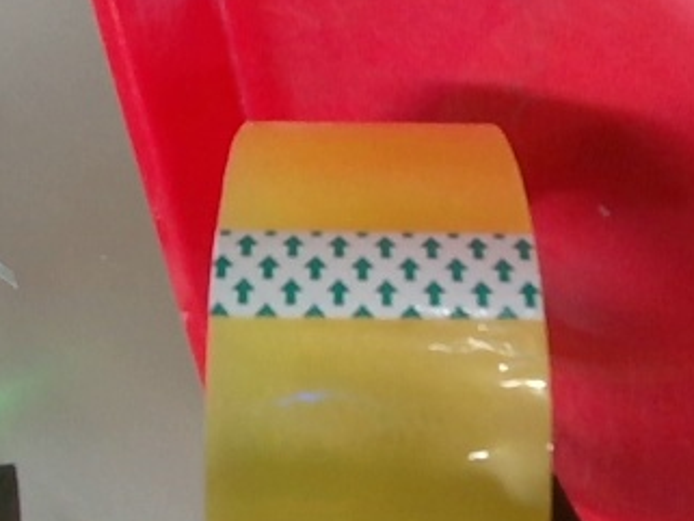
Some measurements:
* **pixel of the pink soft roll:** not in the image
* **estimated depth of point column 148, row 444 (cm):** 46.4
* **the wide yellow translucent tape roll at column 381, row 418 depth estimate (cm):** 12.1
